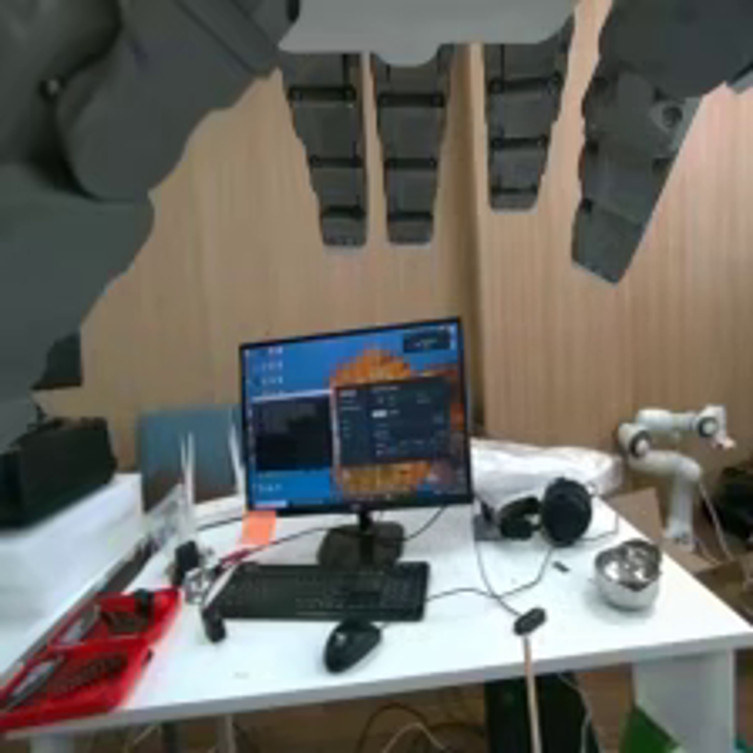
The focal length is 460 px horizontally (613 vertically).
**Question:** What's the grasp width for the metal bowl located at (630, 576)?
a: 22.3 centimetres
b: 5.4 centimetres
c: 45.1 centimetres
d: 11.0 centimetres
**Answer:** d

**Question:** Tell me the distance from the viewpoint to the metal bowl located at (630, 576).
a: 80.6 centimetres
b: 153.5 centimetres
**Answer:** a

